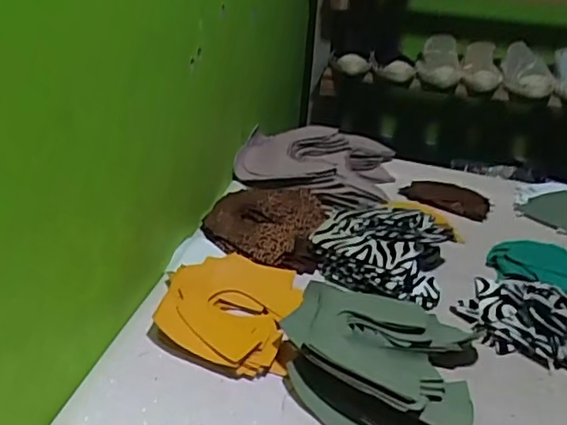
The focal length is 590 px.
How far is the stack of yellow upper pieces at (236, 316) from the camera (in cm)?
73.7
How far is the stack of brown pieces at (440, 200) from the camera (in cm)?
101.7
